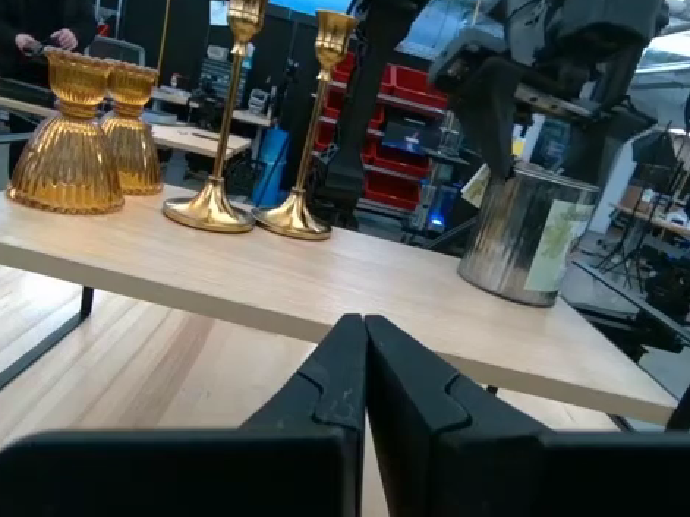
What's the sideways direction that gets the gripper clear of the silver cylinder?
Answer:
left
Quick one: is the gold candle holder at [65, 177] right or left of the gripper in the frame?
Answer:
left
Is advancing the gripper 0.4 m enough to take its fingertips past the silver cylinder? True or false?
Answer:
true
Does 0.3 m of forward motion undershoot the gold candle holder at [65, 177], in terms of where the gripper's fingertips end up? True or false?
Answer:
false
